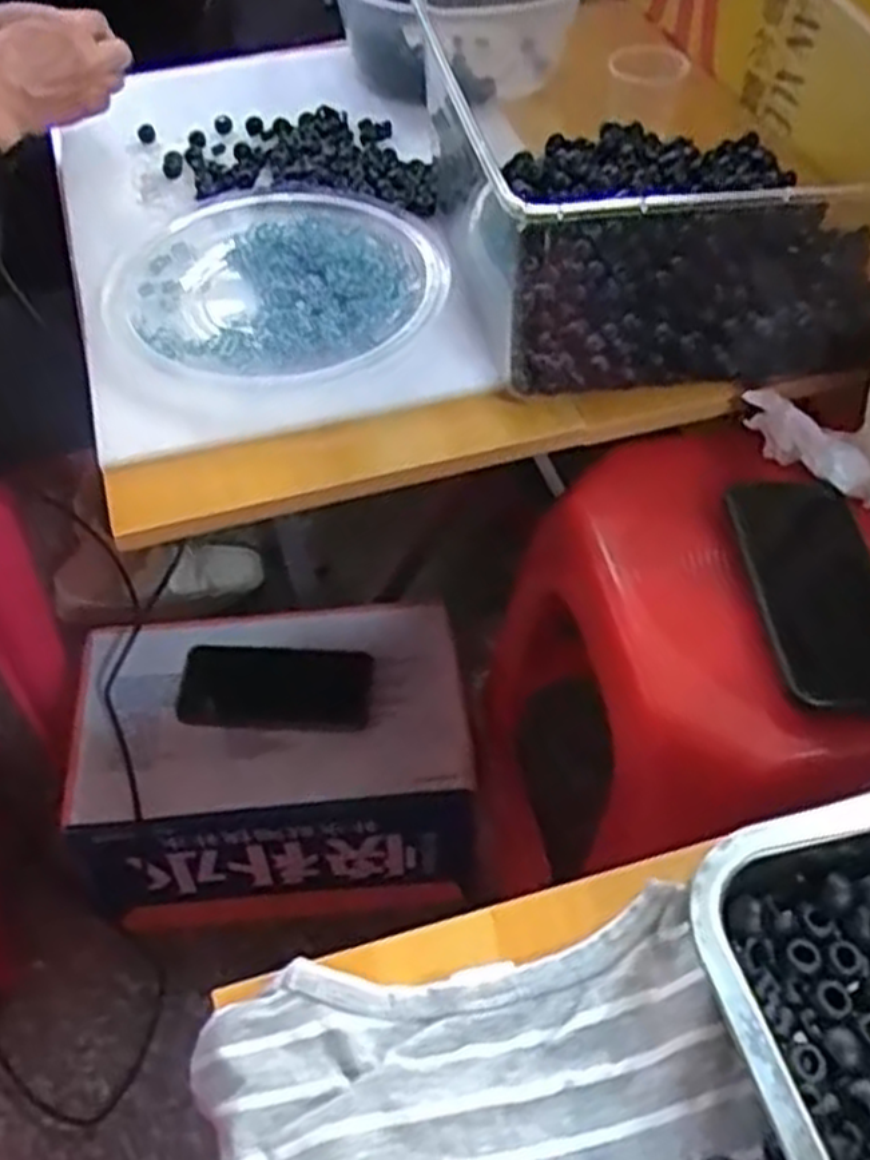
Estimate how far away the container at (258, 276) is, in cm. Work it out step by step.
Endpoints: (104, 290), (449, 290)
Physical span ≈ 24.5 cm
Span in the image = 449 − 104 = 345 px
Focal length ≈ 1020 px
Distance from the camera = focal length × physical span ÷ span in the image = 1020 × 24.5 ÷ 345 = 72.4 cm
